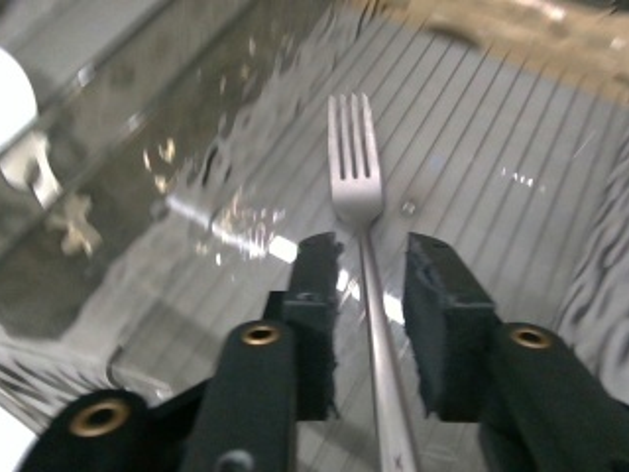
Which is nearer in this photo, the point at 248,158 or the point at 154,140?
the point at 154,140

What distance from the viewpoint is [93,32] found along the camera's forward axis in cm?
26.0

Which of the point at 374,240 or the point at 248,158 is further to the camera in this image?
the point at 248,158

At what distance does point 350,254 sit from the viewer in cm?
18.7

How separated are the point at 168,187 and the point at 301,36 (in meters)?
0.115

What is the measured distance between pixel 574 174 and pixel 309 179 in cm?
12.6

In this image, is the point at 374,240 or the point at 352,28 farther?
the point at 352,28

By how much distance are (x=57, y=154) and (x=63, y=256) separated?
0.044m

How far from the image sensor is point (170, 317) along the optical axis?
182mm

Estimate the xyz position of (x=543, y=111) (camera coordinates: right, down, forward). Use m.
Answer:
(0.118, -0.064, 0.215)

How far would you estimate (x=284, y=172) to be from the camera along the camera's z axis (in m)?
0.208

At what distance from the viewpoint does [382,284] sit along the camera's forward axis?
0.182m

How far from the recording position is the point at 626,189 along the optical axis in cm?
16.9

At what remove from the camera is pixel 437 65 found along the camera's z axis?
23.3cm

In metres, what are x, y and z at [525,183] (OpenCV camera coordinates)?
(0.100, -0.025, 0.198)

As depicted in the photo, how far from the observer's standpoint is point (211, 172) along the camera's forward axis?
0.209 meters

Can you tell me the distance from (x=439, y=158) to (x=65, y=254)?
168 mm

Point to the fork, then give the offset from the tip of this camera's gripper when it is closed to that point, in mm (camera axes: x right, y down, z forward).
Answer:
(356,185), offset (7, -29, 83)
